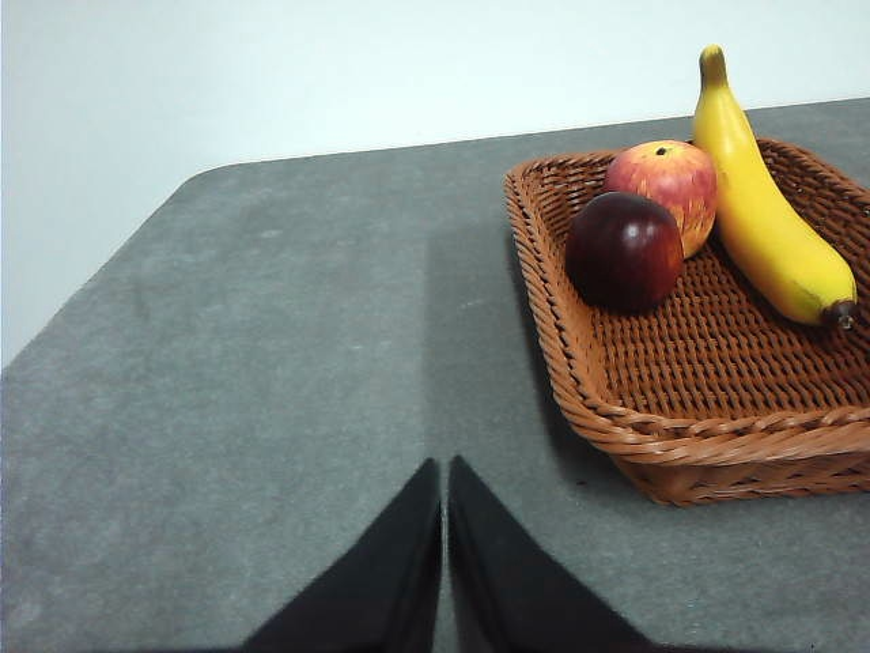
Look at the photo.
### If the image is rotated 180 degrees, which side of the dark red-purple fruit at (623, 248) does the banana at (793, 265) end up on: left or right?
Left.

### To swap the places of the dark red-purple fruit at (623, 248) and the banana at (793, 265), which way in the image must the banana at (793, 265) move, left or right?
Left.

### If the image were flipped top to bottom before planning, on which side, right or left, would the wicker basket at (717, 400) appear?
Right.

